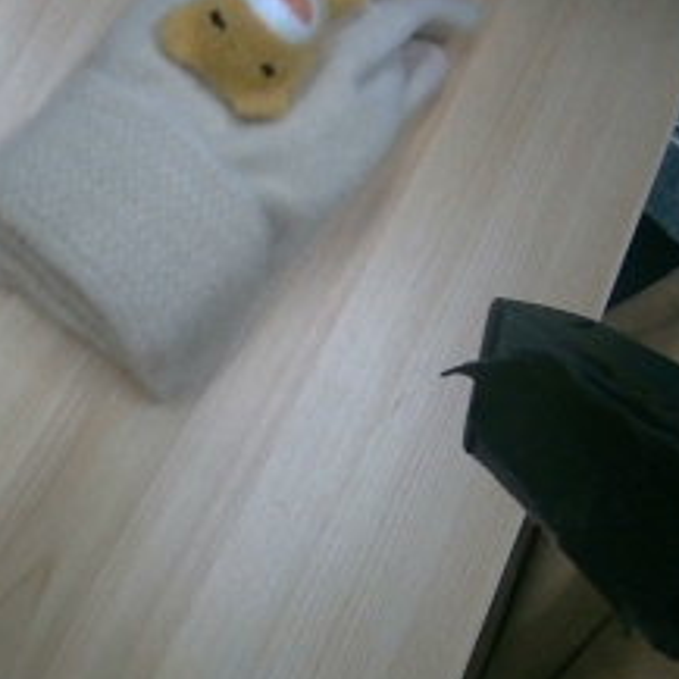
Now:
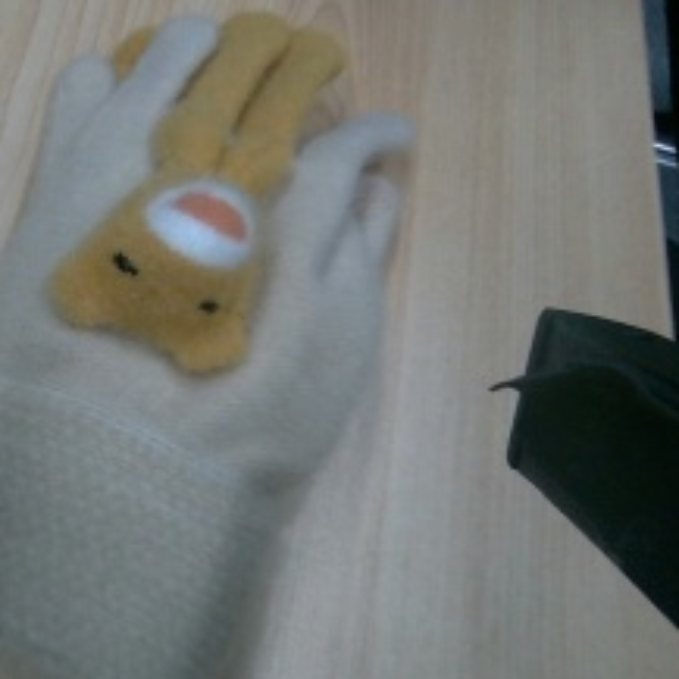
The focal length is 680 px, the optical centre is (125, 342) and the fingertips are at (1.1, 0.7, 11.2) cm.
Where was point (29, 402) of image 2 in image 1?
[123, 99]
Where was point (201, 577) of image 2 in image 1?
[205, 251]
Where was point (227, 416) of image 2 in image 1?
[257, 153]
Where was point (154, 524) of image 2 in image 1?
[185, 203]
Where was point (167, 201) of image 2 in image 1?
out of view
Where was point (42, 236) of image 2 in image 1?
out of view
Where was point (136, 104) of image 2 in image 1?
out of view
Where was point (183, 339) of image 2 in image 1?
[242, 92]
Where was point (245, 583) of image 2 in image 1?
[234, 273]
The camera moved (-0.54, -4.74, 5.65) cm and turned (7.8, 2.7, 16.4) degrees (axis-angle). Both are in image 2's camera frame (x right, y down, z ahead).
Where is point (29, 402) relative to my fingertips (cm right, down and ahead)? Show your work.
Same point in image 1: (123, 99)
Lens distortion: small
With the camera's turn undone = (123, 99) rotated by (-7.8, -2.7, -16.4) degrees = (39, 212)
Parallax in y = 212 − 402 = -190 px
Pixels from centre = 212 − 342 = -130 px
Depth = (focal length × move down − pixels from centre × move ahead) ÷ parallax = (680 × (-4.74) − (-130) × 5.65) ÷ (-190) = (-3223.2 − (-734.5)) ÷ (-190) = -2488.7 ÷ (-190) = 13.1 cm
Right of the camera = (x − centre x) × depth ÷ focal length = (29 − 125) × 13.1 ÷ 680 = -1.8 cm
Down from the camera = (y − centre y) × depth ÷ focal length = (402 − 342) × 13.1 ÷ 680 = 1.2 cm
Offset = (right, down, depth) − fingertips = (-1.8, 1.2, 13.1) − (1.1, 0.7, 11.2) = (-2.9, 0.5, 1.9) cm
Between the fingers? no
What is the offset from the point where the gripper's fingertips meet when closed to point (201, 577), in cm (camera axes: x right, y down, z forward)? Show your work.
Same point in image 1: (205, 251)
Lens distortion: small
With the camera's turn undone = (205, 251) rotated by (-7.8, -2.7, -16.4) degrees = (157, 329)
Parallax in y = 329 − 577 = -248 px
Pixels from centre = 329 − 342 = -13 px
Depth = (focal length × move down − pixels from centre × move ahead) ÷ parallax = (680 × (-4.74) − (-13) × 5.65) ÷ (-248) = (-3223.2 − (-73.45)) ÷ (-248) = -3149.75 ÷ (-248) = 12.7 cm
Right of the camera = (x − centre x) × depth ÷ focal length = (201 − 125) × 12.7 ÷ 680 = 1.4 cm
Down from the camera = (y − centre y) × depth ÷ focal length = (577 − 342) × 12.7 ÷ 680 = 4.4 cm
Offset = (right, down, depth) − fingertips = (1.4, 4.4, 12.7) − (1.1, 0.7, 11.2) = (0.3, 3.7, 1.5) cm
Between the fingers? no
